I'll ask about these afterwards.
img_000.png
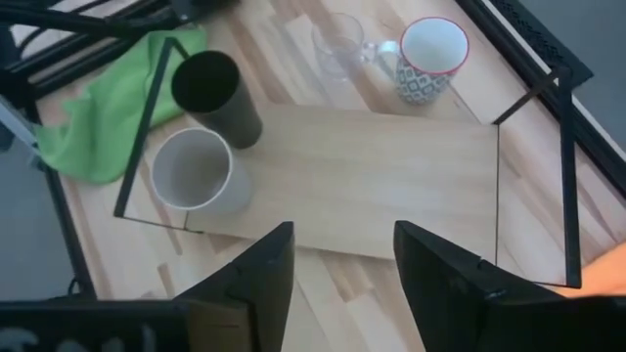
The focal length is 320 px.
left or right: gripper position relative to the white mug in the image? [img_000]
Right.
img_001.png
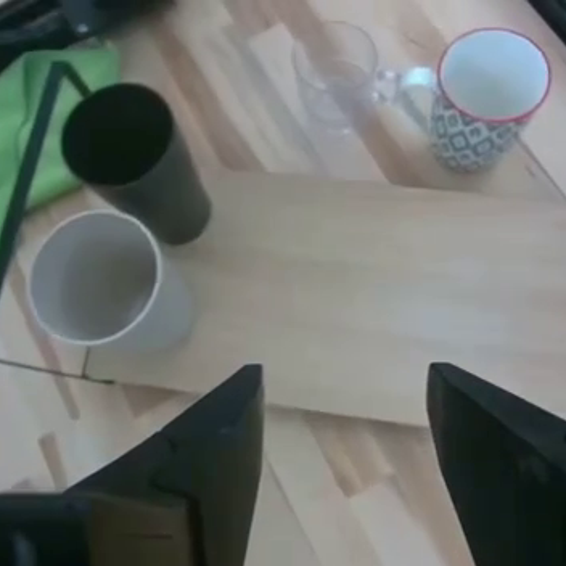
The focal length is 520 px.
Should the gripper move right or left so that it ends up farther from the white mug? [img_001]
Right.
